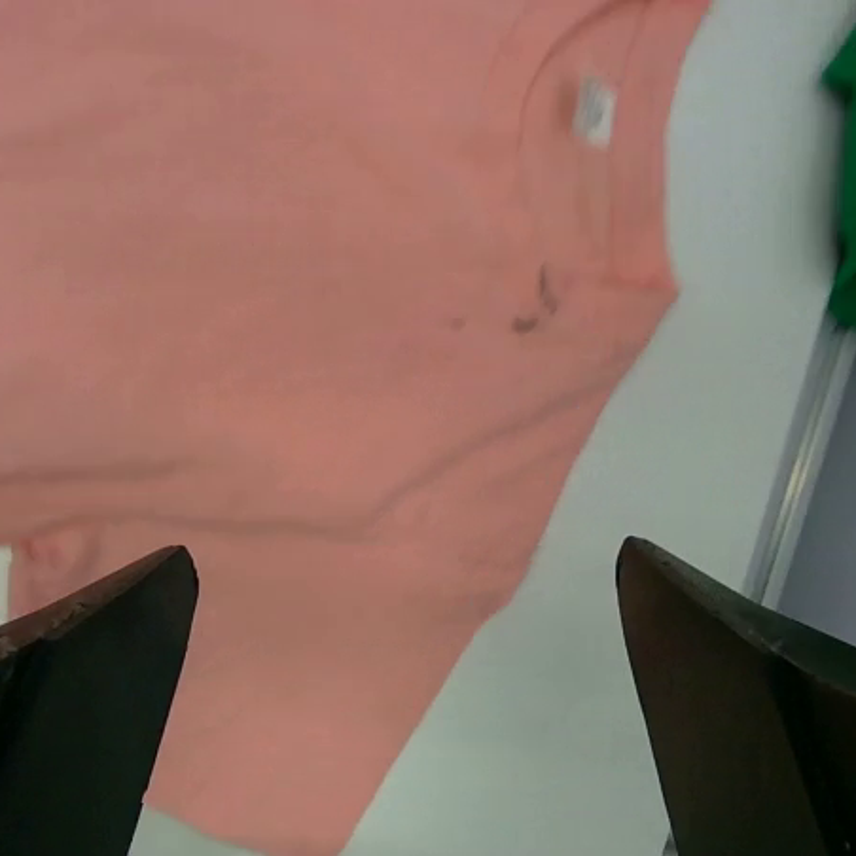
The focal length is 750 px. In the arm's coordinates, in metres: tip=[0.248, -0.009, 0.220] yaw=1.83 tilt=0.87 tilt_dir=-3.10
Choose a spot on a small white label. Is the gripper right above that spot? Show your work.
Small white label: pixel (599, 99)
Where the gripper would land: (315, 489)
Error right in the picture ~ 0.139 m
Error up in the picture ~ 0.186 m
Picture right, in the arm's axes = (cos(yaw), sin(yaw)) = (cos(1.83), sin(1.83)) = (-0.256, 0.967)
Picture up, in the arm's axes = (-sin(yaw), cos(yaw)) = (-0.967, -0.256)
Move = error right * picture right + error up * picture up = 0.139 * (-0.256, 0.967) + 0.186 * (-0.967, -0.256) = (-0.215, 0.087) m
Target = tip + move = (0.248, -0.009) + (-0.215, 0.087) = (0.033, 0.078) m
Distance to move = sqrt((-0.215)**2 + 0.087**2) = 0.232 m
Lined up (within 0.02 m)? 0.232 >= 0.02, so no
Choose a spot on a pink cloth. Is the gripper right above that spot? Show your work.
Pink cloth: pixel (273, 285)
Where the gripper would land: (315, 489)
Error right in the picture ~ -0.017 m
Error up in the picture ~ 0.090 m
Picture right, in the arm's axes = (cos(yaw), sin(yaw)) = (cos(1.83), sin(1.83)) = (-0.256, 0.967)
Picture up, in the arm's axes = (-sin(yaw), cos(yaw)) = (-0.967, -0.256)
Move = error right * picture right + error up * picture up = -0.017 * (-0.256, 0.967) + 0.090 * (-0.967, -0.256) = (-0.083, -0.039) m
Target = tip + move = (0.248, -0.009) + (-0.083, -0.039) = (0.165, -0.048) m
Distance to move = sqrt((-0.083)**2 + (-0.039)**2) = 0.092 m
Lined up (within 0.02 m)? 0.092 >= 0.02, so no
